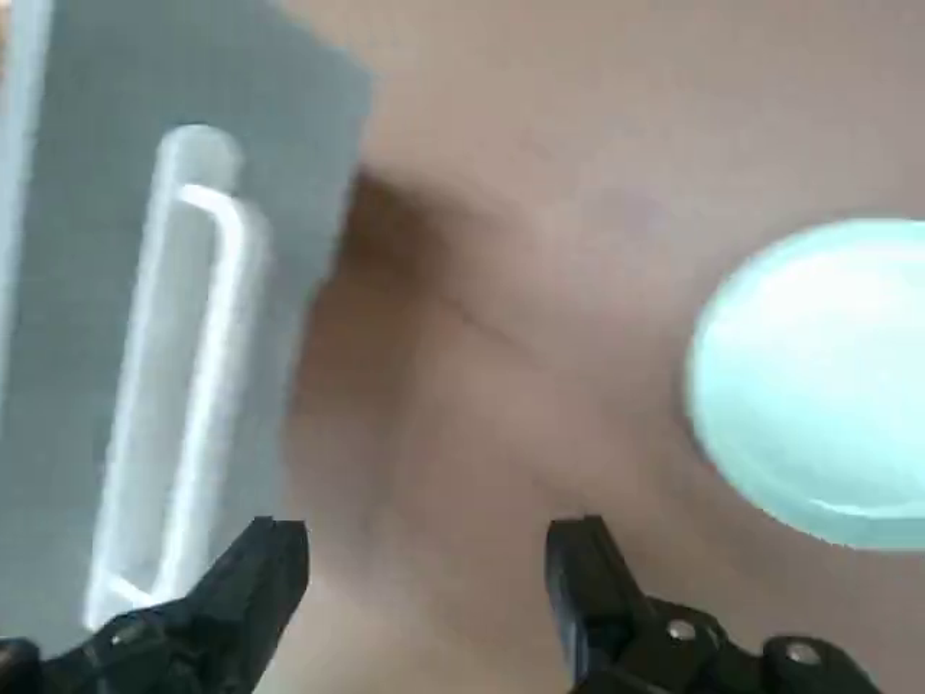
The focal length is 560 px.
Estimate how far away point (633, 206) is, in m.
0.377
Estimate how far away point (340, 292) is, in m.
0.486
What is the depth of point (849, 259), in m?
0.325
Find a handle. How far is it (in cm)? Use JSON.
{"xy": [191, 326], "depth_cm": 21.2}
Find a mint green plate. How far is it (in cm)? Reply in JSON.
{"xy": [807, 353], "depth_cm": 33.8}
